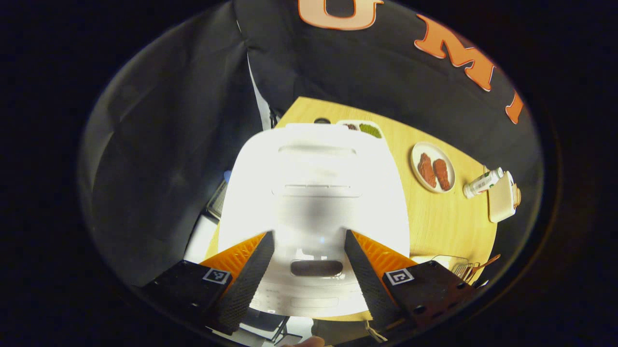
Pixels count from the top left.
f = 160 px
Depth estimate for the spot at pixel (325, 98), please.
About 67.8 cm

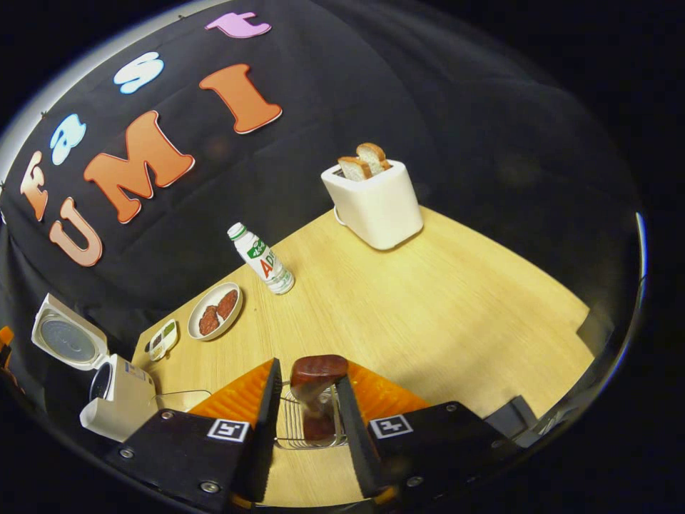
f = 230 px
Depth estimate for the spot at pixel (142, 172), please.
About 45.2 cm

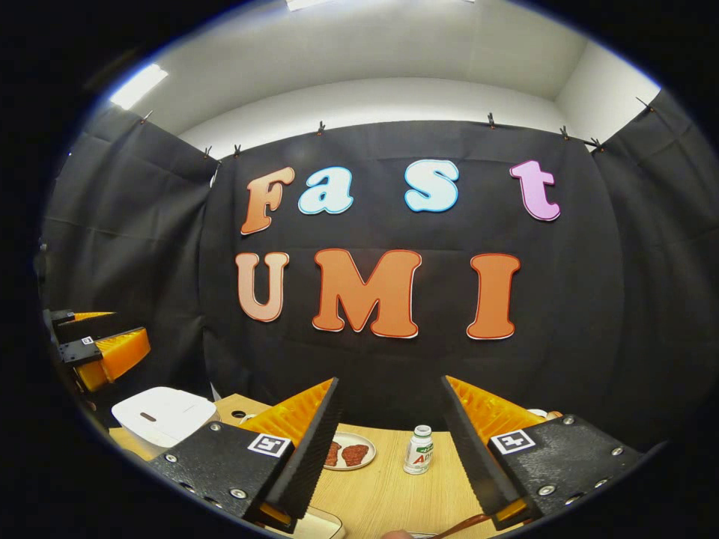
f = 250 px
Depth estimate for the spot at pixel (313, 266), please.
About 83.9 cm

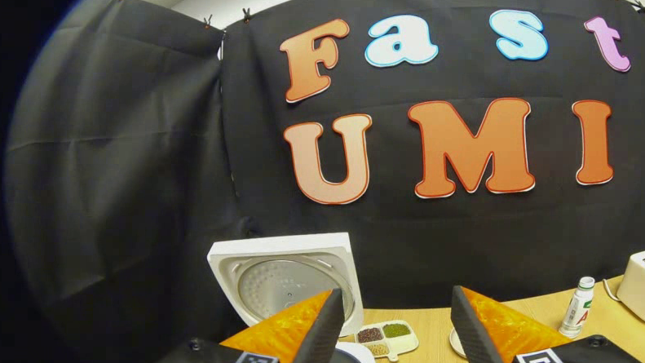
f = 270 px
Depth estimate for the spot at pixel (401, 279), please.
About 77.9 cm

